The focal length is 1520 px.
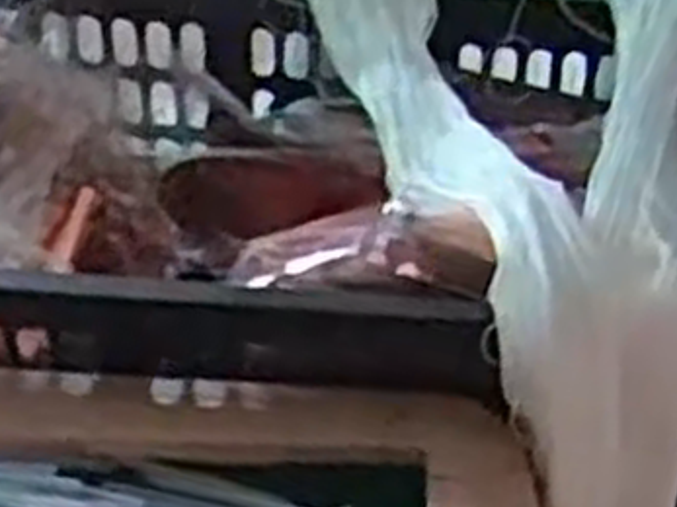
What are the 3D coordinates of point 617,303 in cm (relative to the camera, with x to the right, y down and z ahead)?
(12.5, 2.2, 67.5)

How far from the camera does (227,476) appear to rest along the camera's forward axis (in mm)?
664

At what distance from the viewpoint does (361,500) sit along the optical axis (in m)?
0.647

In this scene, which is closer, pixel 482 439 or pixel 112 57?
pixel 482 439

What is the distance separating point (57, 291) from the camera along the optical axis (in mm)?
692

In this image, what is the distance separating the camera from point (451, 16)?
88.1 cm

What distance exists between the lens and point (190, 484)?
2.162ft

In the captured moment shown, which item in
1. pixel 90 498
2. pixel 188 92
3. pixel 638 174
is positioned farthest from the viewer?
pixel 188 92

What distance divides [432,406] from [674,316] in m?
0.119

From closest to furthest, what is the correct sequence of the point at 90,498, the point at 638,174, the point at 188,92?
1. the point at 90,498
2. the point at 638,174
3. the point at 188,92

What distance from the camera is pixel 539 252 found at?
66.3 cm

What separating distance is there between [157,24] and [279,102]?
8.8 centimetres

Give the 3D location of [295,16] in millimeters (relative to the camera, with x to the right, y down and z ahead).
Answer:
(-25, -140, 900)

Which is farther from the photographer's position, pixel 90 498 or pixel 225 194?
pixel 225 194

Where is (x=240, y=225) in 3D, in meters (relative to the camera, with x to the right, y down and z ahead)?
(-0.055, -0.016, 0.862)

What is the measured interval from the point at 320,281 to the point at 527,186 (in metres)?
0.105

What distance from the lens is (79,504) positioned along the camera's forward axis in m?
0.645

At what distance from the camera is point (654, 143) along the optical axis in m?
0.770

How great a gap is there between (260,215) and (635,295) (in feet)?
0.842

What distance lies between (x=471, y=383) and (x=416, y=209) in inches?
3.32

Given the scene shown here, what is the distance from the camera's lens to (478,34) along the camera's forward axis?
2.917 feet

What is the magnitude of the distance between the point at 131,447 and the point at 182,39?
0.334 metres

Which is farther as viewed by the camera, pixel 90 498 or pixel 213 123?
pixel 213 123
